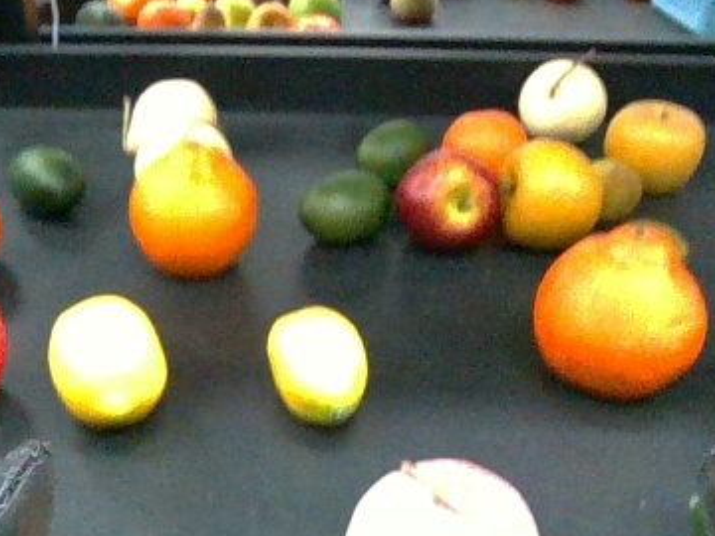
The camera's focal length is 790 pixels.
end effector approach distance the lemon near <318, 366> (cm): 30
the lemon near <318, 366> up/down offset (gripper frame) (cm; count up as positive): -19
